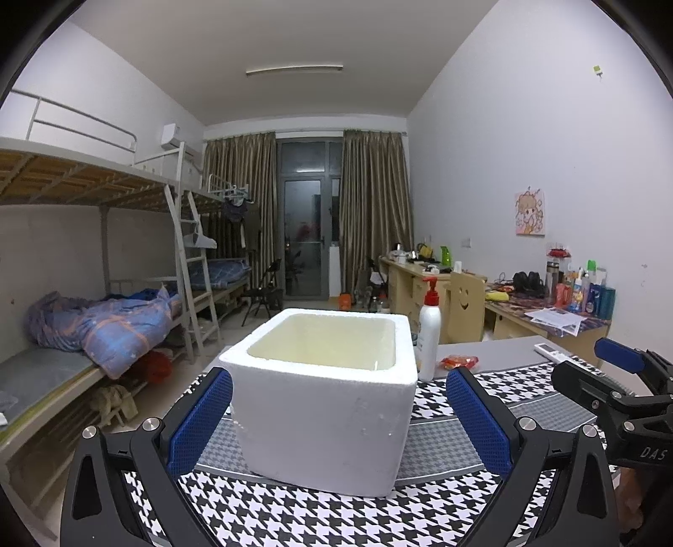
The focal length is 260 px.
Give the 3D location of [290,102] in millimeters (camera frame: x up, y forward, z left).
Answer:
(2772, 2986, 702)

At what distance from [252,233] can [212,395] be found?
3.619 meters

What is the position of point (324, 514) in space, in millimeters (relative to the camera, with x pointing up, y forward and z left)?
(-219, 187, 15)

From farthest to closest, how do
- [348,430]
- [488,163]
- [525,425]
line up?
[488,163], [348,430], [525,425]

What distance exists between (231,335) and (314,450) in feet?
8.448

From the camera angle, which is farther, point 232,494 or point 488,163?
point 488,163

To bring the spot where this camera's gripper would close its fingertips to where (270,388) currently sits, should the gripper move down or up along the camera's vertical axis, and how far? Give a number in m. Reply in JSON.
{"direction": "down", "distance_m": 0.043}

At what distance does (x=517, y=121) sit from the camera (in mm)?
1149

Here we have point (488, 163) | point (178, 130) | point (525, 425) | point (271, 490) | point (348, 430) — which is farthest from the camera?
point (178, 130)

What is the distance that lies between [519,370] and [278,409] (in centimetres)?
51.0

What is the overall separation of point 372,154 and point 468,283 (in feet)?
10.076

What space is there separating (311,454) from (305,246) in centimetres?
379.9

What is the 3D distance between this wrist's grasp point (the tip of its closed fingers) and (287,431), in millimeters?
122

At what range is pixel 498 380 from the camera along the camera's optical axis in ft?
1.379

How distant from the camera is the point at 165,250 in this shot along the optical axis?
267.6 cm

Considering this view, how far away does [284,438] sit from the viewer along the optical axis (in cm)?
20.6

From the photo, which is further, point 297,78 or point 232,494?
point 297,78

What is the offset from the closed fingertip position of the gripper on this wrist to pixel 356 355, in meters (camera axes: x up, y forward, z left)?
(-0.049, 0.211, -0.024)

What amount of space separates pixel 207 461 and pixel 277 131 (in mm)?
4233

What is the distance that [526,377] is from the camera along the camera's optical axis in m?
0.412

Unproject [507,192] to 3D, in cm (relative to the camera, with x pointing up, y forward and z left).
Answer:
(72.3, 146.3, -120.5)

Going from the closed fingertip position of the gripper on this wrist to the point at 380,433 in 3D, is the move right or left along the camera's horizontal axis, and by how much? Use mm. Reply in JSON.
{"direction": "right", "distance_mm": 33}

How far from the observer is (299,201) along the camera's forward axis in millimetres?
3746

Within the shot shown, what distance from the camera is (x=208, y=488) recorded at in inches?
7.80

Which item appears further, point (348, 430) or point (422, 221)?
point (422, 221)

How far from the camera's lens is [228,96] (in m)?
2.553

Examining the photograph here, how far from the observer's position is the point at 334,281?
12.843ft
